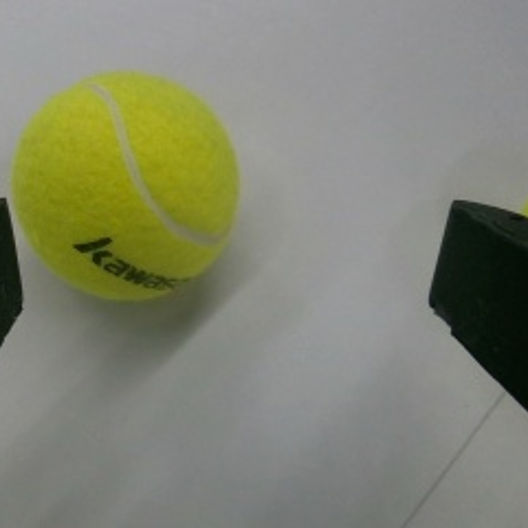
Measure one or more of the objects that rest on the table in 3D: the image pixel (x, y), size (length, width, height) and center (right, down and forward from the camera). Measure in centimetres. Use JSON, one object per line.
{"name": "yellow tennis ball", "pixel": [126, 185], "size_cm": [5.7, 5.0, 6.4], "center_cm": [-3.9, -1.3, 13.7]}

